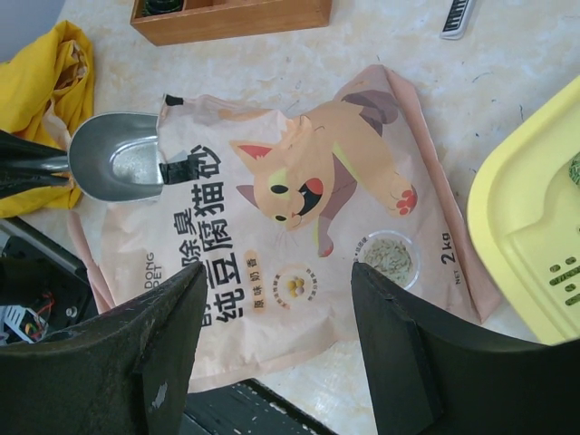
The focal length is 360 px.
**Question:** Please indicate whether the litter box seen at (524, 197) is to the left or right of the robot's gripper in the image.
**Answer:** Right

**Question:** Ignoring horizontal offset, is the litter box seen at (524, 197) down or up from the brown wooden compartment tray seen at (204, 20) in the frame?
**Answer:** Down

**Question:** With the gripper not moving, is it right or left that the brown wooden compartment tray seen at (204, 20) must go in the image to align with it?
**Answer:** Right

**Question:** Can you tell me whether moving the gripper 15 cm forward would leave its fingertips short of the litter box seen at (524, 197)?
**Answer:** Nope

**Question:** Relative to the litter box seen at (524, 197), is the brown wooden compartment tray seen at (204, 20) closer to or farther from the camera?
**Answer:** Farther

